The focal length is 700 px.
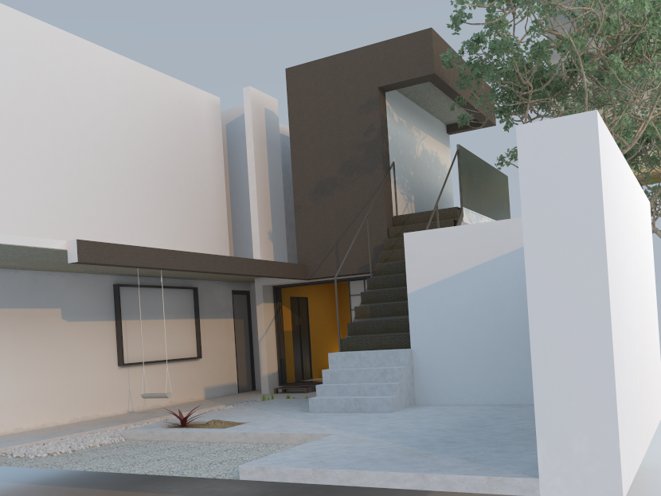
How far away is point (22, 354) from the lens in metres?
9.31

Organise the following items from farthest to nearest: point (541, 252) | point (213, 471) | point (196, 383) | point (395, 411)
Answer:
point (196, 383), point (395, 411), point (213, 471), point (541, 252)

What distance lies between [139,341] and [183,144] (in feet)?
12.4

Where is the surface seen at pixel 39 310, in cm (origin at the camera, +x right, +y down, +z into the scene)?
(-404, 86, 966)

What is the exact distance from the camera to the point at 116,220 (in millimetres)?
11210

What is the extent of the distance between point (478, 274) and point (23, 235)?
611cm

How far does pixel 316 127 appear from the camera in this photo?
12.5 metres

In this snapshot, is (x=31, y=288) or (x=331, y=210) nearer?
(x=31, y=288)

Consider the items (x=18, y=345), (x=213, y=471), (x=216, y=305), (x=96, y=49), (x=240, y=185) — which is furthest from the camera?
(x=240, y=185)

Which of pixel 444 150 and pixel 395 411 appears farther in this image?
pixel 444 150

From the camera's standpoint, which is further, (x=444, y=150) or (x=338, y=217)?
(x=444, y=150)

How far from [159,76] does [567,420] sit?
1027 cm

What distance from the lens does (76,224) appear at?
10.5m

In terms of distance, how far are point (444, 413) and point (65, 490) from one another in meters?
4.80

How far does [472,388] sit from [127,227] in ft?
20.1

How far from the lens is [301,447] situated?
609cm

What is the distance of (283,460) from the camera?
5507 millimetres

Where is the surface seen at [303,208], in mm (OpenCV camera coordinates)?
(-470, -691, 12503)

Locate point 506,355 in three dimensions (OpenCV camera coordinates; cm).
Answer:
(214, 130, 849)

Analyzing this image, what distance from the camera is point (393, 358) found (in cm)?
901

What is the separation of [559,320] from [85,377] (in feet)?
25.8

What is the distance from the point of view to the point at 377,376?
8.89 meters

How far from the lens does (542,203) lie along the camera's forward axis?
4.48 metres
